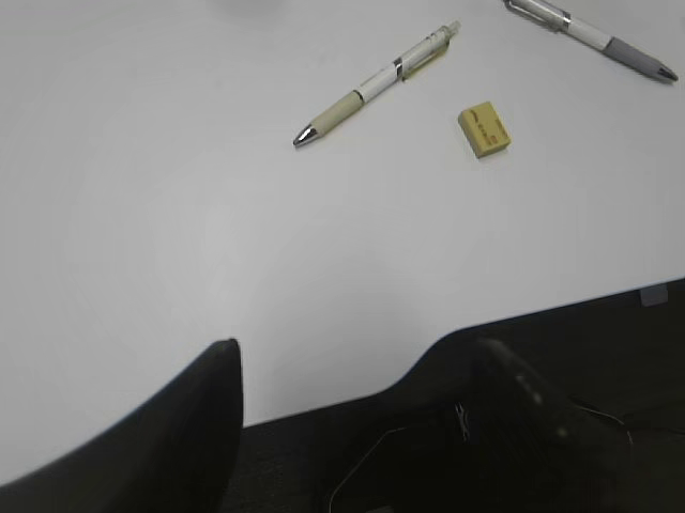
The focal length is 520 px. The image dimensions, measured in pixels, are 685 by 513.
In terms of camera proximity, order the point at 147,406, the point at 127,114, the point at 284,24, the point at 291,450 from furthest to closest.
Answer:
the point at 291,450, the point at 284,24, the point at 127,114, the point at 147,406

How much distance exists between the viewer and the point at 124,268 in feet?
1.008

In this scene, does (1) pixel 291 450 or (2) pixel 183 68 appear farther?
(1) pixel 291 450

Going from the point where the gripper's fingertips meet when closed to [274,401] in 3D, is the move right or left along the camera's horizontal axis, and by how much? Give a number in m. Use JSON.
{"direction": "left", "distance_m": 0.040}

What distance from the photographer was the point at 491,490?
10.4 centimetres

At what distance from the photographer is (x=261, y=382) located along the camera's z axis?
0.295 m

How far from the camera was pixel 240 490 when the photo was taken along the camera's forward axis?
976mm

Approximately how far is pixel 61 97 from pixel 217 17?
11.4 centimetres

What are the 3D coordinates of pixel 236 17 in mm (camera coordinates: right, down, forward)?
(-73, -150, 362)

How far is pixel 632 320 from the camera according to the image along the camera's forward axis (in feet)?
3.644

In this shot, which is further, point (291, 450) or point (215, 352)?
point (291, 450)

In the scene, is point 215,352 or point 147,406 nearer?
point 147,406

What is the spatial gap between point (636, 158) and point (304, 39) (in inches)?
9.35

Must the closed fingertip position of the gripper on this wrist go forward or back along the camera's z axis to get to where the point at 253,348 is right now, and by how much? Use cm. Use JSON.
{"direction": "forward", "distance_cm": 18.0}

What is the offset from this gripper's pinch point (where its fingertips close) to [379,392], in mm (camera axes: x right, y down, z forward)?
(19, 58, 194)

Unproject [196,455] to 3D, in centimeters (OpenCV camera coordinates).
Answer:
(-2.5, 3.7, 9.0)

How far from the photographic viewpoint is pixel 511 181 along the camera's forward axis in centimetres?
34.4

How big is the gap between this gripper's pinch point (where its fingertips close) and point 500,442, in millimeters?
34

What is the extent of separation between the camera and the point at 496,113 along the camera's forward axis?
0.344 m

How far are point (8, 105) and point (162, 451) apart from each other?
33.4 centimetres

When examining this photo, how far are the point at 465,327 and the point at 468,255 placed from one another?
4.4 cm

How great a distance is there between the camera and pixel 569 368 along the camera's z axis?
3.520 ft

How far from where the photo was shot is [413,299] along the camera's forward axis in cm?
31.6

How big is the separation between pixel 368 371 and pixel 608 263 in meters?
0.166

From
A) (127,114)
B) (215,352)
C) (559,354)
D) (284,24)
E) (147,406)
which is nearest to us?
(147,406)

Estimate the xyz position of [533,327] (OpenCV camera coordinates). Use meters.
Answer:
(0.394, 0.189, 1.091)

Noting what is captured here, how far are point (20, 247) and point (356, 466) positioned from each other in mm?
751
